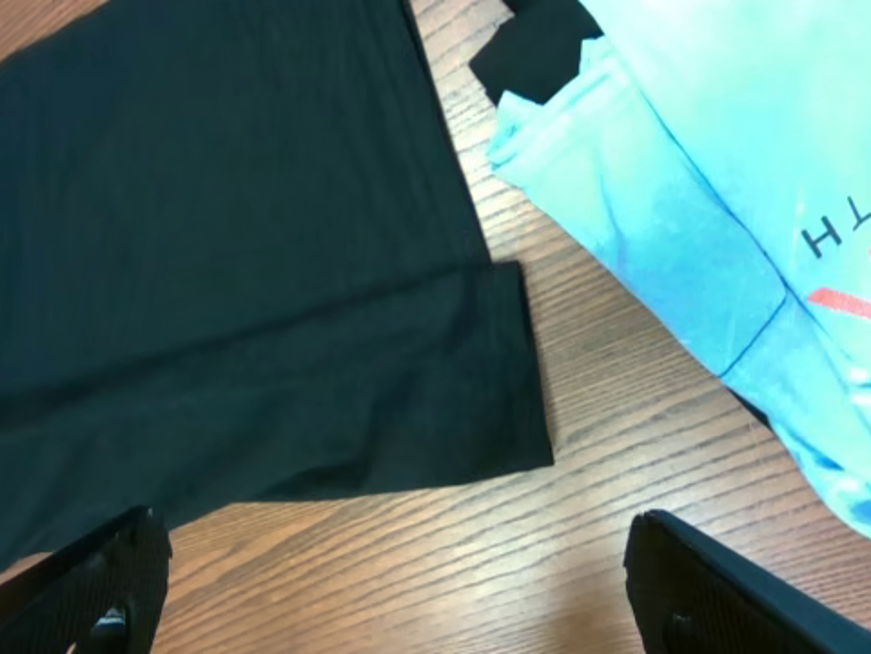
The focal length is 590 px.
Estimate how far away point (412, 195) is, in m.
0.311
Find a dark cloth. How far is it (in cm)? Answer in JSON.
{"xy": [173, 309], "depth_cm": 35.9}
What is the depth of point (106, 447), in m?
0.383
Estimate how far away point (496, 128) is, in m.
0.283
